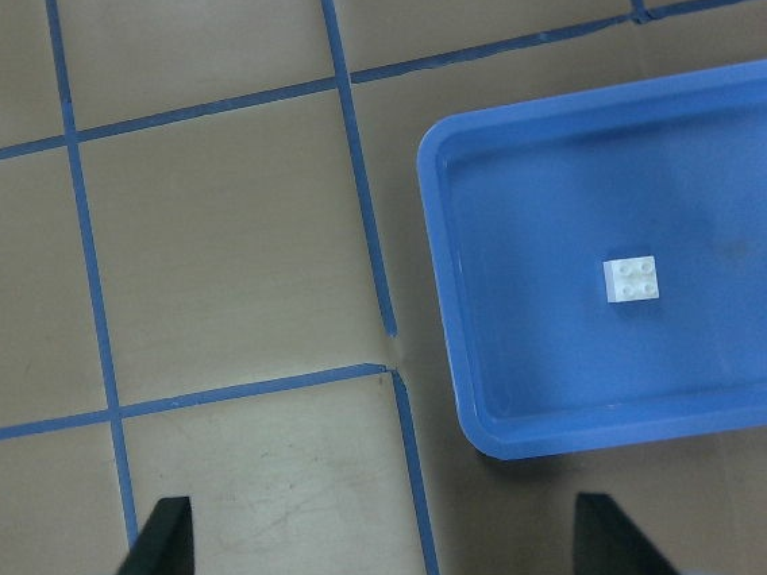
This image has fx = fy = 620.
**Would you mind estimating how wide the block seen at (629, 278) is (meters)? Leave out the unit.**
0.039

**What is the direct line distance between the blue tray seen at (548, 188) and the block seen at (629, 278) (meters)? Leave out the unit.**
0.094

